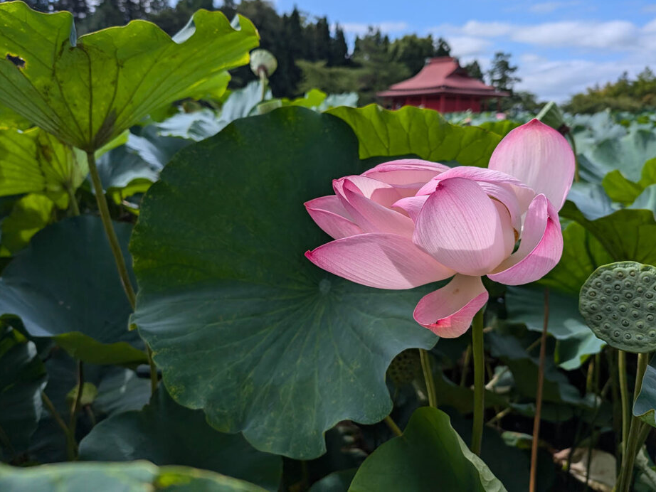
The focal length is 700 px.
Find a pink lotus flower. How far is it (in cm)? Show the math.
Position in the image: (450, 224)
Edges: (309, 259), (568, 191)
Span in pixels = sqrt((568 - 309)**2 + (259 - 191)**2) = 268 px
Real span ~ 22.9 cm
Depth = focal length * real span / span in pixels = 700 * 22.9 / 268 = 59.8 cm
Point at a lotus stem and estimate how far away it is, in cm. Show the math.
Position in the image: (118, 254)
Edges: (87, 154), (155, 390)
Span in pixels = sqrt((155 - 87)**2 + (390 - 154)**2) = 246 px
Real span ~ 30.5 cm
Depth = focal length * real span / span in pixels = 700 * 30.5 / 246 = 86.8 cm
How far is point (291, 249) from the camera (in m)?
0.81
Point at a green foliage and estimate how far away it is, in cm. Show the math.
Position in the image: (265, 288)
Edges: (220, 134), (311, 457)
Span in pixels = sqrt((311 - 220)**2 + (457 - 134)**2) = 336 px
Real span ~ 38.0 cm
Depth = focal length * real span / span in pixels = 700 * 38.0 / 336 = 79.2 cm
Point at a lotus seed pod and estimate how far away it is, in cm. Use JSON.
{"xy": [631, 306], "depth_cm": 59.7}
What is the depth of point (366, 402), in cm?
68.8
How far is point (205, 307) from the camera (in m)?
0.78
